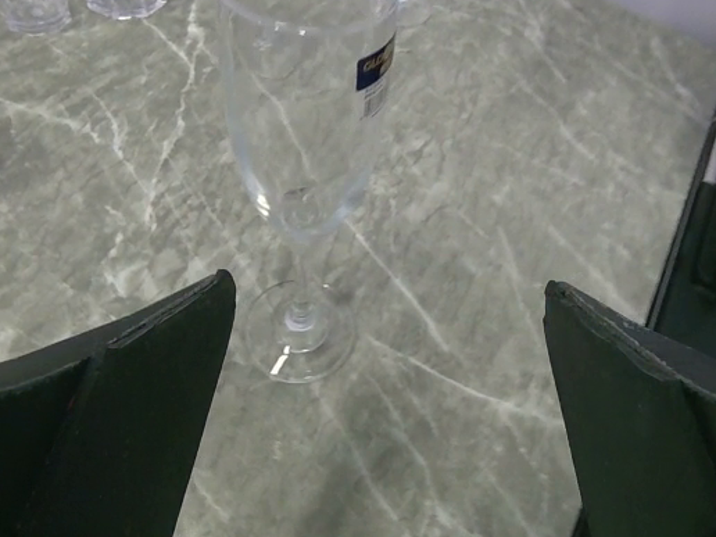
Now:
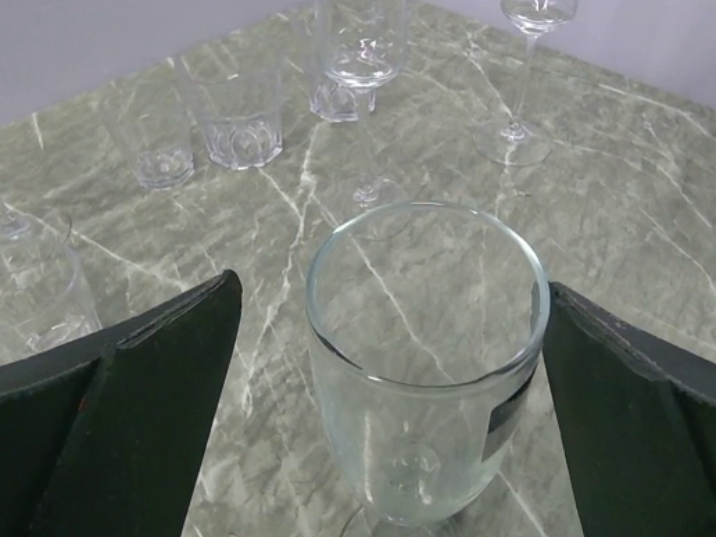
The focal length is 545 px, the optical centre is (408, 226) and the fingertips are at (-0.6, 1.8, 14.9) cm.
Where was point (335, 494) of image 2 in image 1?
[239, 286]
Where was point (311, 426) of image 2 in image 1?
[214, 236]
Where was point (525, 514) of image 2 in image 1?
[403, 293]
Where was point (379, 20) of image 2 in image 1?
out of view
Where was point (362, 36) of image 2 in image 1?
out of view
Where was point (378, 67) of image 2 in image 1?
out of view
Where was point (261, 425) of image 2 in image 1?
[166, 237]
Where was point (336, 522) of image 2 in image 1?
[242, 306]
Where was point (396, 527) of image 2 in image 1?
[294, 306]
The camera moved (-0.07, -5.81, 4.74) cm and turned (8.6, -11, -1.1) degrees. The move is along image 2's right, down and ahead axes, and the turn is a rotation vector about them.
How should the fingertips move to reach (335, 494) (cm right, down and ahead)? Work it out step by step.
Same point in image 1: (239, 286)
Lens distortion: small
With the camera's turn undone = (239, 286) rotated by (-8.6, 11, 1.1) degrees = (344, 365)
Parallax in y = 365 - 494 = -129 px
Pixels from centre = 365 - 226 = 139 px
Depth = (focal length × move down - pixels from centre × move ahead) / parallax = (545 × (-5.81) - 139 × 4.74) / (-129) = (-3166.45 - 658.86) / (-129) = -3825.31 / (-129) = 29.7 cm
Right of the camera ≈ -4.1 cm
Down from the camera ≈ 14.7 cm
From the fingertips = (right, down, depth) - fingertips = (-4.1, 14.7, 29.7) - (-0.6, 1.8, 14.9) = (-3.5, 12.9, 14.8) cm
If I closed now, would that point be between the fingertips? no
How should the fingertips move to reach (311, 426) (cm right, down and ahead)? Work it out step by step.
Same point in image 1: (214, 236)
Lens distortion: small
With the camera's turn undone = (214, 236) rotated by (-8.6, 11, 1.1) degrees = (323, 314)
Parallax in y = 314 - 426 = -112 px
Pixels from centre = 314 - 226 = 88 px
Depth = (focal length × move down - pixels from centre × move ahead) / parallax = (545 × (-5.81) - 88 × 4.74) / (-112) = (-3166.45 - 417.12) / (-112) = -3583.57 / (-112) = 32.0 cm
Right of the camera = (x - centre x) × depth / focal length = (311 - 408) × 32.0 / 545 = -5.7 cm
Down from the camera = (y - centre y) × depth / focal length = (426 - 226) × 32.0 / 545 = 11.7 cm
From the fingertips = (right, down, depth) - fingertips = (-5.7, 11.7, 32.0) - (-0.6, 1.8, 14.9) = (-5.1, 9.9, 17.1) cm
If I closed now, would that point be between the fingertips? no
